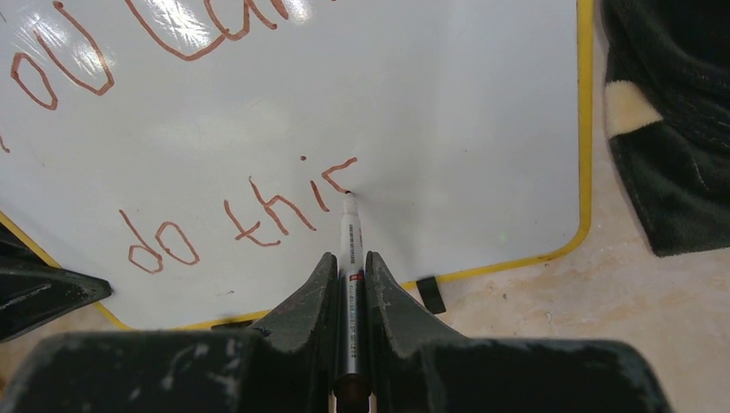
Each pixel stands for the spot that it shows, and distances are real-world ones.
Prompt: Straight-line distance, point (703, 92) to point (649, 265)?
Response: 4.5 inches

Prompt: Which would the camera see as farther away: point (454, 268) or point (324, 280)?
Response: Point (454, 268)

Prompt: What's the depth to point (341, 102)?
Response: 7.2 inches

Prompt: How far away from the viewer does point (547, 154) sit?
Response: 7.5 inches

